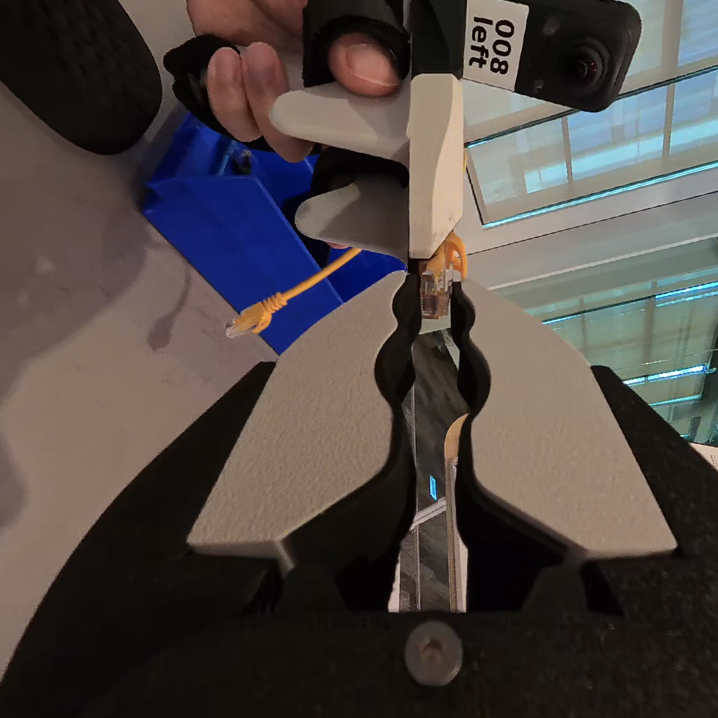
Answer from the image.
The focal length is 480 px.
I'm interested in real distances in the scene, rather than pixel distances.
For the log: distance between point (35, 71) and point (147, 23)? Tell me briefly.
About 166 mm apart.
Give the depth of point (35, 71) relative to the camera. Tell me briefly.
Roughly 293 mm from the viewpoint.
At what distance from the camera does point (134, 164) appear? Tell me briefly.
374 mm from the camera.
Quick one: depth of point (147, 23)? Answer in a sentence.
I'd say 410 mm.
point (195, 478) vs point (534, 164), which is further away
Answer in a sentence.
Point (534, 164) sits farther back.
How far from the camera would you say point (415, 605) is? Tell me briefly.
2910 mm or so.
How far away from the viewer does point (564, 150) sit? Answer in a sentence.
Point (564, 150) sits about 3036 mm away.
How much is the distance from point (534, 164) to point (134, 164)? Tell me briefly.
roughly 3362 mm
